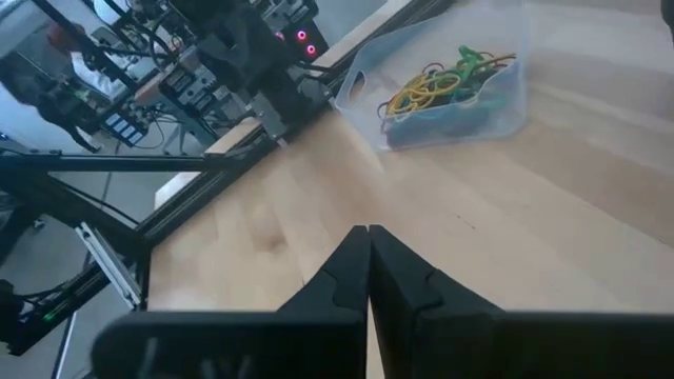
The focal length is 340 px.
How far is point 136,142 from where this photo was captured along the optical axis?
1807mm

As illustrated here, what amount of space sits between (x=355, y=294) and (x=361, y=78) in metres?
0.544

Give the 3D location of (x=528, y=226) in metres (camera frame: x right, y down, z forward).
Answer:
(0.157, 0.031, 0.275)

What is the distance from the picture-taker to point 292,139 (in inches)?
22.18

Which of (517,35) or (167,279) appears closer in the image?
(517,35)

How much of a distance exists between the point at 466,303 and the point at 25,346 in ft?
2.574

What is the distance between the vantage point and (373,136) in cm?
44.7

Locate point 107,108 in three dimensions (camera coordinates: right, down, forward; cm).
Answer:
(-114.4, -39.8, 170.3)

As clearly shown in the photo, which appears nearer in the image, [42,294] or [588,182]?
[588,182]

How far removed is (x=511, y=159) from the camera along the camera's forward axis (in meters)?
0.323

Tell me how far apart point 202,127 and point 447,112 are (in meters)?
1.680

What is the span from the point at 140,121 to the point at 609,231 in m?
2.003

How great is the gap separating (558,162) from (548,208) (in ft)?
0.162

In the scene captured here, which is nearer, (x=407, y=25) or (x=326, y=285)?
(x=326, y=285)

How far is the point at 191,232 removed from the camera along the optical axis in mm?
550

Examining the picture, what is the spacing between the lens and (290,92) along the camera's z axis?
53.8cm

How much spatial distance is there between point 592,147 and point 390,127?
0.190m

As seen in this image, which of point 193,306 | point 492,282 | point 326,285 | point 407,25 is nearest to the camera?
point 326,285

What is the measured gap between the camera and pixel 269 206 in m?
0.480

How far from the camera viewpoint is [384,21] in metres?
0.609

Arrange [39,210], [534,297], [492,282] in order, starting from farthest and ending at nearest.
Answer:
1. [39,210]
2. [492,282]
3. [534,297]

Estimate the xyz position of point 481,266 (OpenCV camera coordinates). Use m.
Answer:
(0.118, 0.064, 0.274)

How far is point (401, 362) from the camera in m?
0.073
